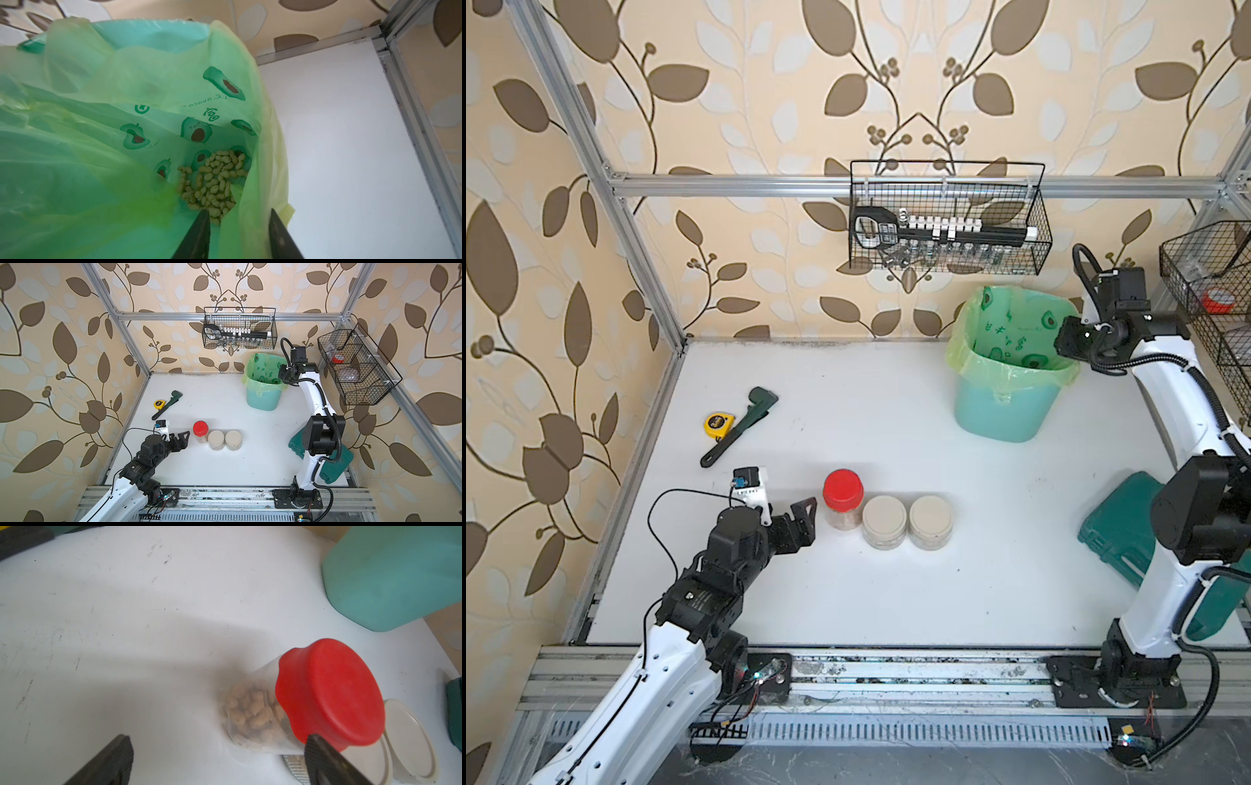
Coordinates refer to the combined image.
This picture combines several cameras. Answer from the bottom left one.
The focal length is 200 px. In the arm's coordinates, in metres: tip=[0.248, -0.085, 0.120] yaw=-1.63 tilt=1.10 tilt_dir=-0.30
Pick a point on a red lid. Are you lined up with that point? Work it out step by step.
Red lid: pixel (330, 692)
Spot straight below the gripper: (169, 756)
Gap right in the picture ~ 0.065 m
Gap up in the picture ~ 0.027 m
Picture right, in the arm's axes = (cos(yaw), sin(yaw)) = (cos(-1.63), sin(-1.63)) = (-0.059, -0.998)
Picture up, in the arm's axes = (-sin(yaw), cos(yaw)) = (0.998, -0.059)
Move = gap right * picture right + gap up * picture up = 0.065 * (-0.059, -0.998) + 0.027 * (0.998, -0.059) = (0.023, -0.066) m
Goal = tip + move = (0.248, -0.085) + (0.023, -0.066) = (0.271, -0.151) m
Distance to move = sqrt(0.023**2 + (-0.066)**2) = 0.070 m
Lined up (within 0.02 m)? 0.070 >= 0.02, so no
